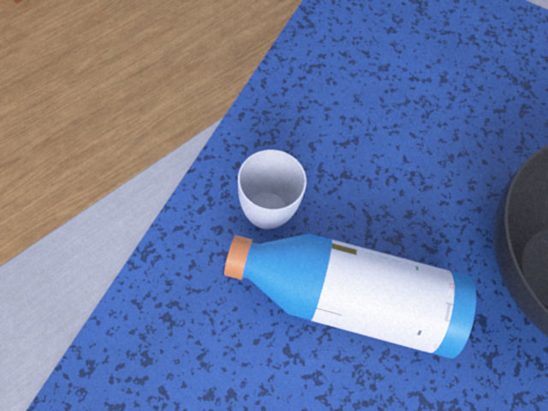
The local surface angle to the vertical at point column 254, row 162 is 2 deg.
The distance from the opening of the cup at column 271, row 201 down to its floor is 5.5 cm.
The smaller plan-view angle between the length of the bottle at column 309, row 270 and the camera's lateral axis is 14 deg.
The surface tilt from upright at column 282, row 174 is 8 deg.
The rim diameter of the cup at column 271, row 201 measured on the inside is 4.7 cm.
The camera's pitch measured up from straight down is 25 deg.
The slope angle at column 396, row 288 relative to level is 3 deg.
